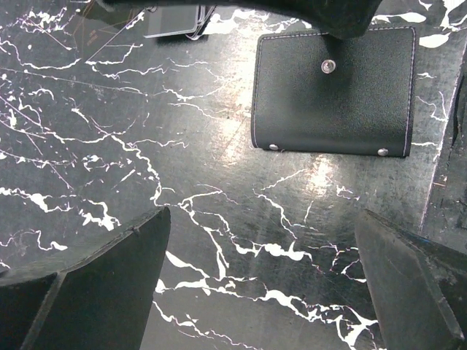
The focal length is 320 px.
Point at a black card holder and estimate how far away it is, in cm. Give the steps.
Location: (338, 112)
Edges: (254, 84), (412, 92)
Size in pixels = sqrt((412 - 254)^2 + (92 - 84)^2) = 158 px
Real size: about 10.2 cm
Distance = focal length * real size / size in pixels = 320 * 10.2 / 158 = 20.7 cm
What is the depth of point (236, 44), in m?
0.252
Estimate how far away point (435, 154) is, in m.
0.197
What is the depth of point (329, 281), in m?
0.215
